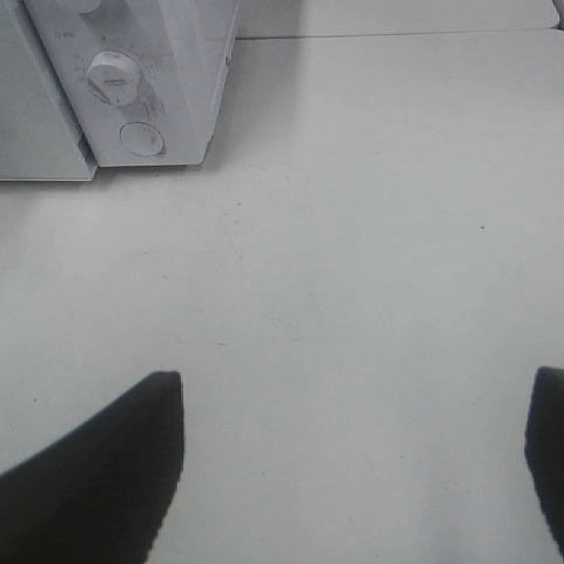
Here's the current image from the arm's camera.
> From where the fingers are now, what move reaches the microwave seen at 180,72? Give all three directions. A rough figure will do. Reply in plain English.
I'd say 13 centimeters to the left, 4 centimeters up and 38 centimeters forward.
